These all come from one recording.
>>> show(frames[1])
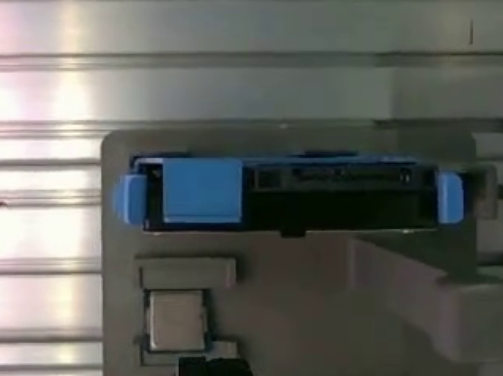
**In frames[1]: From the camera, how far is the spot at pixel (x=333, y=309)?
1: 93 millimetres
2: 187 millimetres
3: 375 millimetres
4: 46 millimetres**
3

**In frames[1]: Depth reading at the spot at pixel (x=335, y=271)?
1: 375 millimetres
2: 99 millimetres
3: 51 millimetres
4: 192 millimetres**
1

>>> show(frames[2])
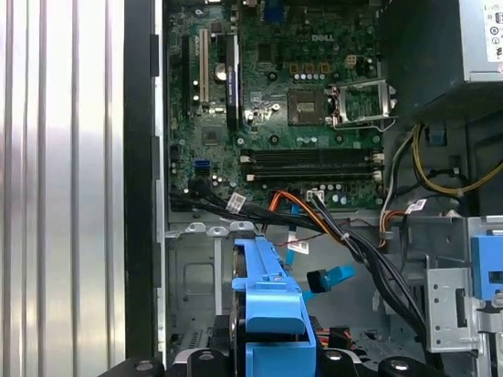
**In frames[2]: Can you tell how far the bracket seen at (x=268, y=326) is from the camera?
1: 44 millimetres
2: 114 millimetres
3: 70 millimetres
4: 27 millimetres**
2

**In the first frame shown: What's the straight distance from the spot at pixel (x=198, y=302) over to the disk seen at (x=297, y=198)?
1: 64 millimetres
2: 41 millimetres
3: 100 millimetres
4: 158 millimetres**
4

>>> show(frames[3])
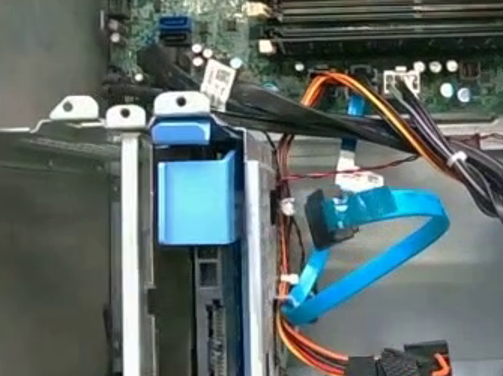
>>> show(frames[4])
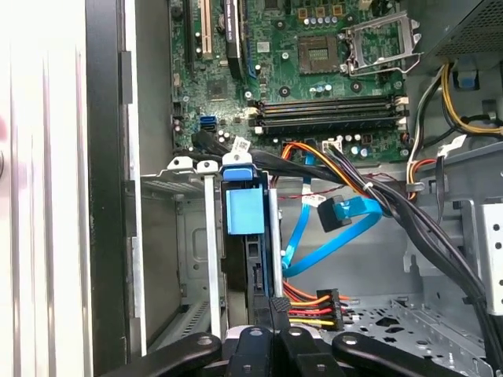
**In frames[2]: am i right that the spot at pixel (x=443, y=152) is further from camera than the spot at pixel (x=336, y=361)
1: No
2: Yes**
2

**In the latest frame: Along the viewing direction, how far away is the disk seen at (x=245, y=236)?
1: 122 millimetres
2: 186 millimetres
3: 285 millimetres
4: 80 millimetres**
2

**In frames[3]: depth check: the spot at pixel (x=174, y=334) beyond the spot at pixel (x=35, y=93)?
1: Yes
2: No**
2

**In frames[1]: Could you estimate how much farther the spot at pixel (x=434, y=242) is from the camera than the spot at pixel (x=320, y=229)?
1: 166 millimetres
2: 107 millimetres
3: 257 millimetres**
1

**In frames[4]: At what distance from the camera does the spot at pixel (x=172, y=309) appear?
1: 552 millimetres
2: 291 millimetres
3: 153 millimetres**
2

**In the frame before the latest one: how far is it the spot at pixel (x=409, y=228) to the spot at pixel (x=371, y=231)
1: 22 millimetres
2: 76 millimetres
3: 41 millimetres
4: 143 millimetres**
1

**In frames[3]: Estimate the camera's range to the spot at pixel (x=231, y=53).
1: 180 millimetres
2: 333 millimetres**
2

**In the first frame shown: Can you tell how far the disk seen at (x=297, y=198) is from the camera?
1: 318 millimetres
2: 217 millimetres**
2

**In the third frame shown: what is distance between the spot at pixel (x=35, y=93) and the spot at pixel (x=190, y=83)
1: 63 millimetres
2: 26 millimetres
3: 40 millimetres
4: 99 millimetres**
1

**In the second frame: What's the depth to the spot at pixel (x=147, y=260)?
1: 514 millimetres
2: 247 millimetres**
2

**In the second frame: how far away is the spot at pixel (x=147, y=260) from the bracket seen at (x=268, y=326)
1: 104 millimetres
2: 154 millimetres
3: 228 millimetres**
2

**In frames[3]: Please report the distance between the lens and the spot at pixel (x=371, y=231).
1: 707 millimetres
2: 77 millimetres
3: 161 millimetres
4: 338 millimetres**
4

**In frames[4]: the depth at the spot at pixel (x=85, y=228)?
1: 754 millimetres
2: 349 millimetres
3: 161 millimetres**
2

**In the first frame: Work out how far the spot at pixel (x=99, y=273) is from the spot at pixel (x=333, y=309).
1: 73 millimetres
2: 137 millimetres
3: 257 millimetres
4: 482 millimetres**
2

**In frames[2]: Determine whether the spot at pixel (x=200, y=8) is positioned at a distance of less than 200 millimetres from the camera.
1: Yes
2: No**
2

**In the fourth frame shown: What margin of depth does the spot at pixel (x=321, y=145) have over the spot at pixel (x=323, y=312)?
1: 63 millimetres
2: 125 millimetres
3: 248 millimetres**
2

